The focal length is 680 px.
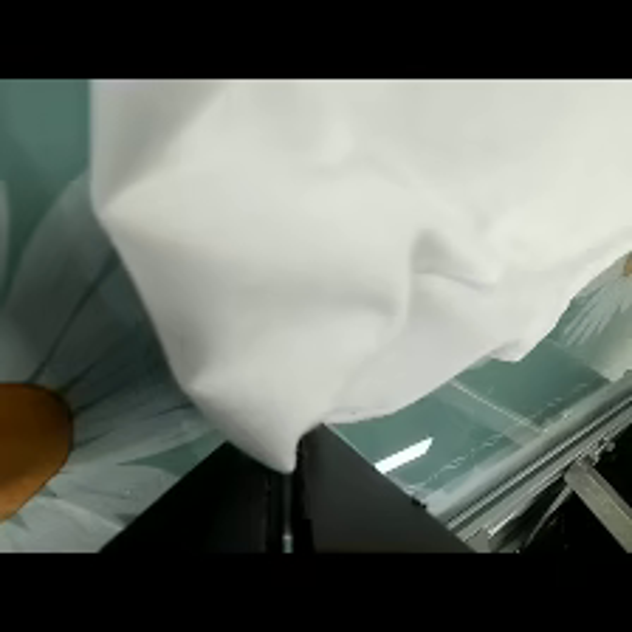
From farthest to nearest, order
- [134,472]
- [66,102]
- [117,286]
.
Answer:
[134,472] → [117,286] → [66,102]

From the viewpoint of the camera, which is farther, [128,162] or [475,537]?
[475,537]

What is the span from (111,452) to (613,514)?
18.64 inches

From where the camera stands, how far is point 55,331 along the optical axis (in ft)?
0.366

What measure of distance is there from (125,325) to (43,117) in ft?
0.139

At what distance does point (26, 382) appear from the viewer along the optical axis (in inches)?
4.50

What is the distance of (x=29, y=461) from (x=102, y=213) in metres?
0.049

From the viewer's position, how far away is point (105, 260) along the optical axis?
0.109 m

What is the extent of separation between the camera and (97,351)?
0.395 ft

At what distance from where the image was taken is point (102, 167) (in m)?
0.103

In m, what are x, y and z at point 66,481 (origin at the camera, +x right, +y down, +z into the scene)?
(-0.046, 0.031, 0.137)

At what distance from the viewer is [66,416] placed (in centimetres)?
12.5

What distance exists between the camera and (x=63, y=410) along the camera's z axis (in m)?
0.123

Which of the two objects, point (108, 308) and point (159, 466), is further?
point (159, 466)

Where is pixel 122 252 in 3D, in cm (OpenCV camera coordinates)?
(-2.9, -1.3, 11.6)

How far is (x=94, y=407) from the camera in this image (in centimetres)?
12.9

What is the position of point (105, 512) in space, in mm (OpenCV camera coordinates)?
(-42, 42, 153)

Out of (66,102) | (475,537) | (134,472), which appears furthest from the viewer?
(475,537)

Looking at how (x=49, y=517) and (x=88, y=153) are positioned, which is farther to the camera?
(x=49, y=517)

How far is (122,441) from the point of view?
0.462 feet

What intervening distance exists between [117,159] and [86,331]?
30 millimetres
